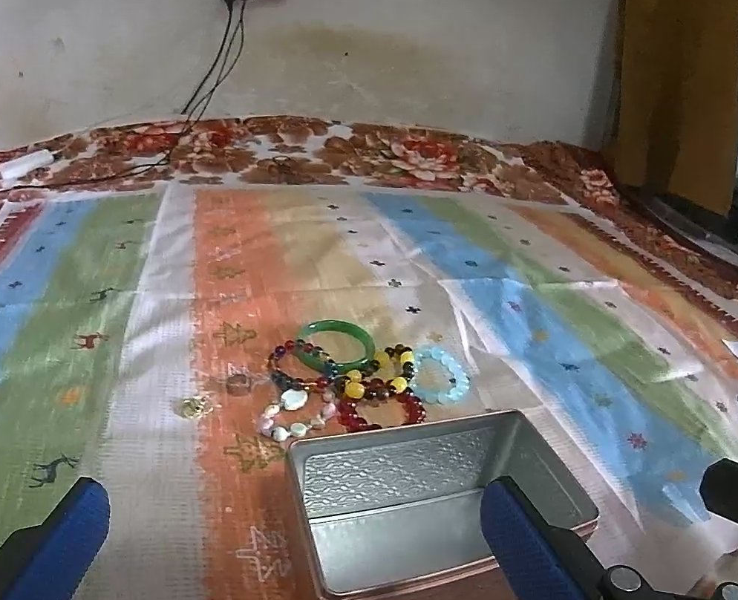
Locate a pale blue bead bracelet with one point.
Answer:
[444, 375]

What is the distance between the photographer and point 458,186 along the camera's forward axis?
3.481ft

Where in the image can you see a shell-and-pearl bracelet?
(295,415)

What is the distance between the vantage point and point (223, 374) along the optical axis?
1.168ft

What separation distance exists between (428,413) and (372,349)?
0.298ft

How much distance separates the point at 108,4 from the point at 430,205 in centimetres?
94.2

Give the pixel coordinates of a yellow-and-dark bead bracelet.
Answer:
(387, 377)

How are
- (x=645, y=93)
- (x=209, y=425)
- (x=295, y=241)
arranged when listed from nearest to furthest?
(x=209, y=425) → (x=295, y=241) → (x=645, y=93)

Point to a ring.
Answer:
[239,383]

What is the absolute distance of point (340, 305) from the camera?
1.588 ft

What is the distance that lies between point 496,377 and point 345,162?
75.6 cm

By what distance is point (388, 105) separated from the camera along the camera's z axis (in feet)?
3.914

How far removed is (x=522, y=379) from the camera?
1.318ft

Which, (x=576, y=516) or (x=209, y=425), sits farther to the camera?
(x=209, y=425)

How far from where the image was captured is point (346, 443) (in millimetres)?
222

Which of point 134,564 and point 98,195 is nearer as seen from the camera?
point 134,564

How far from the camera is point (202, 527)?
0.225 meters

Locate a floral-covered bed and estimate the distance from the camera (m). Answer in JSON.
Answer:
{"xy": [361, 151], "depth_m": 1.081}

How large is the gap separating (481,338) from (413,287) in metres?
0.115

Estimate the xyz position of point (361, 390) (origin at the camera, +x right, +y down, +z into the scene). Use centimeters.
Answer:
(-0.5, 6.8, 34.3)

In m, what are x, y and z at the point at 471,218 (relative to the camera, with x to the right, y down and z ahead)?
(0.200, -0.158, 0.858)

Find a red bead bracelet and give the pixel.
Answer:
[379,415]

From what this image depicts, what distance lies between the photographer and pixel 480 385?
392 mm
